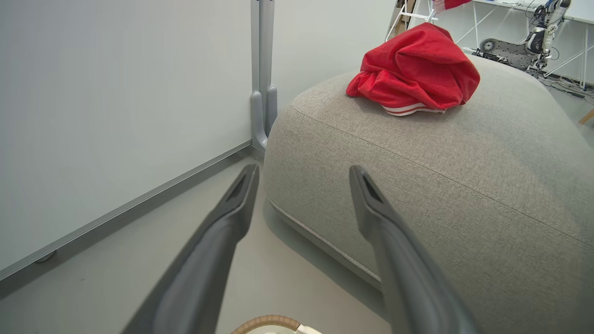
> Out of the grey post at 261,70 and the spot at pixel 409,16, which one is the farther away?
The spot at pixel 409,16.
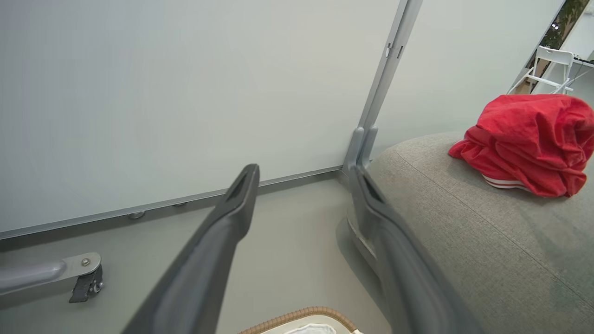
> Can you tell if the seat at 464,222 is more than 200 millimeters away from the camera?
Yes.
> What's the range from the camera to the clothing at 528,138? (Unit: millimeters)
303 millimeters.
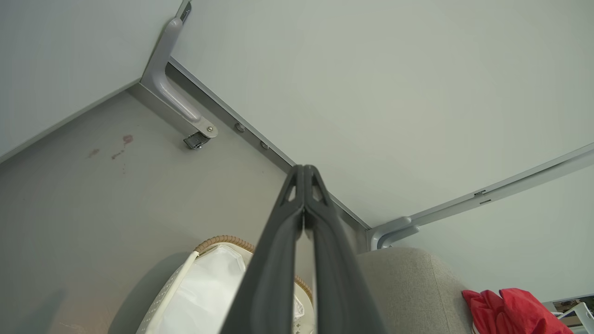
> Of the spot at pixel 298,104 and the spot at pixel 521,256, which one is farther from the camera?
The spot at pixel 521,256.
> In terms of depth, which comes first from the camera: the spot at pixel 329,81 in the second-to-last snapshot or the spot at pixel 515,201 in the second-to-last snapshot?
The spot at pixel 515,201 in the second-to-last snapshot.
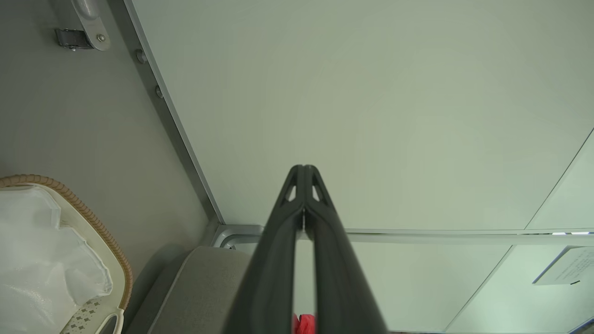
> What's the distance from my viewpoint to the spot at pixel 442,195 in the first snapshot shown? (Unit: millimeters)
281 millimeters.
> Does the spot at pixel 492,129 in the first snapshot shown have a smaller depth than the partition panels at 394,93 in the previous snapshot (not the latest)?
Yes.
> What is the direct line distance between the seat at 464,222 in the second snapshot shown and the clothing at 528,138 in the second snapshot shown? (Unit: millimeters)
149 millimeters.
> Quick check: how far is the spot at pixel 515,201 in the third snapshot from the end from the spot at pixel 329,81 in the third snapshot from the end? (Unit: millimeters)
459 millimeters.
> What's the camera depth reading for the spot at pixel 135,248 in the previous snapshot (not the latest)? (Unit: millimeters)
413 millimeters.
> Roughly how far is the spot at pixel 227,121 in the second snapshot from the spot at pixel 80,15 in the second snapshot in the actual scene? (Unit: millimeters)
297 millimeters.
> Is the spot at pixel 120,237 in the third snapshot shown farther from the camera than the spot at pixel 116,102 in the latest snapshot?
No.
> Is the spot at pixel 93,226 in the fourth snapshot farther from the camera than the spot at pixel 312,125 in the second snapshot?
No.
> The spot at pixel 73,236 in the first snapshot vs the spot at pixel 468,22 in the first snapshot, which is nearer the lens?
The spot at pixel 73,236 in the first snapshot.
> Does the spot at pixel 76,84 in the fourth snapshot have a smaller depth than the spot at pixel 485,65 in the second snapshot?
Yes.
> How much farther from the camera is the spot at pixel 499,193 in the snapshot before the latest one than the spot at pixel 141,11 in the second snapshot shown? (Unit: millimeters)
376 millimeters.
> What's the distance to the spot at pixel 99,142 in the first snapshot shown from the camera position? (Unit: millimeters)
397 millimeters.
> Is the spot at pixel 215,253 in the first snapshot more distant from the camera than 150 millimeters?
No.
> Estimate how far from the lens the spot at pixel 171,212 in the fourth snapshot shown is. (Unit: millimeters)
711 millimeters.
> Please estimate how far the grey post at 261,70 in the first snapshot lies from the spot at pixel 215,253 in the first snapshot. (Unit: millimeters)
667 millimeters.
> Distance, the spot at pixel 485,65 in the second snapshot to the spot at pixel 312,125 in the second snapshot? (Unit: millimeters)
841 millimeters.
